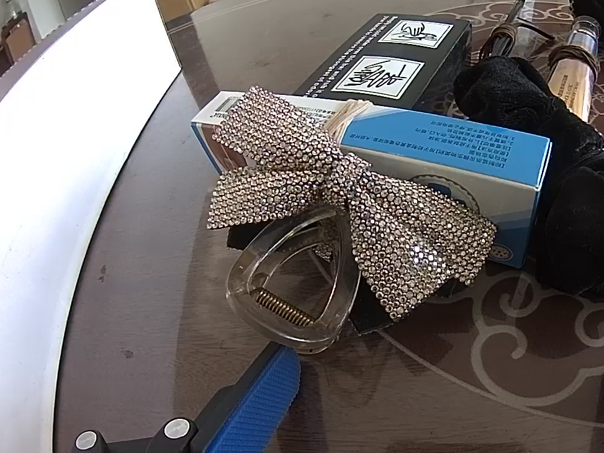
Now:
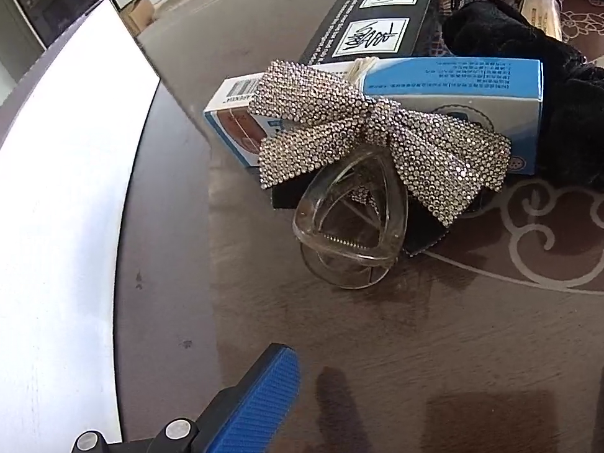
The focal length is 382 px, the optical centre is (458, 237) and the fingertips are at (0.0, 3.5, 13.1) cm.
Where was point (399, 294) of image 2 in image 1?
[347, 368]
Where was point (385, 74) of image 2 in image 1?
[371, 124]
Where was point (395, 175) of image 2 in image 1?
[350, 247]
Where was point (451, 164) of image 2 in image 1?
[414, 248]
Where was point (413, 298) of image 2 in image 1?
[357, 378]
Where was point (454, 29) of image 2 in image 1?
[466, 85]
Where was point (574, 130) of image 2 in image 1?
[572, 232]
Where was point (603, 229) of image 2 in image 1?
[585, 345]
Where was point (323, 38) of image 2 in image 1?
[330, 67]
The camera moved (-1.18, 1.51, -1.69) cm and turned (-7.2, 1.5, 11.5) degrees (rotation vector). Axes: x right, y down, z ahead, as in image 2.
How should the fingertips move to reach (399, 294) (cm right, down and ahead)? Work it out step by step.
In image 1: (347, 368)
Lens distortion: too large to triangulate
Estimated depth ≈ 13.4 cm
Right of the camera = (x - centre x) * depth / focal length = (399 - 458) * 13.4 / 382 = -2.1 cm
Down from the camera = (y - centre y) * depth / focal length = (294 - 237) * 13.4 / 382 = 2.0 cm
Offset = (right, down, depth) - fingertips = (-2.1, 2.0, 13.4) - (0.0, 3.5, 13.1) = (-2.1, -1.5, 0.3) cm
Between the fingers? maybe
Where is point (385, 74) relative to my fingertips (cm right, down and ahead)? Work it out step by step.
In image 1: (371, 124)
Lens distortion: large, but it has little effect on this depth
Without the rotation = (371, 124) rotated by (7.2, -1.5, -11.5) degrees = (330, 91)
Parallax in x = 330 - 385 = -55 px
Pixels from centre = 330 - 458 = -128 px
Depth = (focal length * move right - pixels from centre * move ahead) / parallax = (382 * (-1.18) - (-128) * (-1.69)) / (-55) = (-450.76 - 216.32) / (-55) = -667.08 / (-55) = 12.1 cm
Right of the camera ≈ -2.5 cm
Down from the camera ≈ -5.6 cm
Offset = (right, down, depth) - fingertips = (-2.5, -5.6, 12.1) - (0.0, 3.5, 13.1) = (-2.5, -9.1, -1.0) cm
Between the fingers? no
